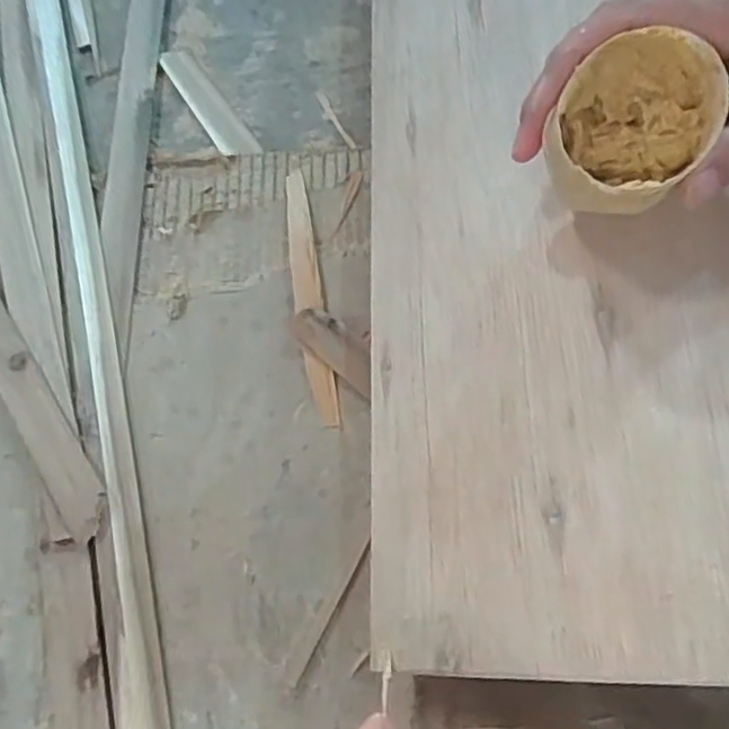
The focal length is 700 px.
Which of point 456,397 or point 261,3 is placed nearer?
point 456,397

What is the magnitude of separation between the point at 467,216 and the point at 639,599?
182mm

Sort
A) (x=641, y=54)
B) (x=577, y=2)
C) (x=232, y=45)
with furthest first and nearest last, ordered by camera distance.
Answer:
(x=232, y=45) → (x=577, y=2) → (x=641, y=54)

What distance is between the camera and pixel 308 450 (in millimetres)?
368

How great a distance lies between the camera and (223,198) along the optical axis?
43.2 centimetres

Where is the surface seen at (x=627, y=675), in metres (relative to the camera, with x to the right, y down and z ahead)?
(0.089, 0.105, 0.241)

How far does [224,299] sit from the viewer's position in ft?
1.32

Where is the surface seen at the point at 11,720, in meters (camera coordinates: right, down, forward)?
(-0.163, 0.164, 0.325)

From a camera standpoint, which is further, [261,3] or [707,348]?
[261,3]

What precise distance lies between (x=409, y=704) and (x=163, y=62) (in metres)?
0.43

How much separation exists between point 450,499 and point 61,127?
356 millimetres

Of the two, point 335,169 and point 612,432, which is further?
point 335,169

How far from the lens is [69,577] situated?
1.116 feet

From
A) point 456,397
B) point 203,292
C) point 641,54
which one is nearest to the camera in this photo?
point 641,54

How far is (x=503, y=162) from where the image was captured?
0.33m

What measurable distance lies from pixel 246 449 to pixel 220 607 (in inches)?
3.09

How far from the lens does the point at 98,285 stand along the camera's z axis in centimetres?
40.6

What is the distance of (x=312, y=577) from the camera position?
0.35 metres

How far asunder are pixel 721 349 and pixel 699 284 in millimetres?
28

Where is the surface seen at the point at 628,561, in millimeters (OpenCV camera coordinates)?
(94, 70, 253)

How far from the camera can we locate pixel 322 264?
41.1 centimetres

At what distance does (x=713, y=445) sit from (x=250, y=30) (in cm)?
41.3

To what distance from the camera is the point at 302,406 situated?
0.38 metres
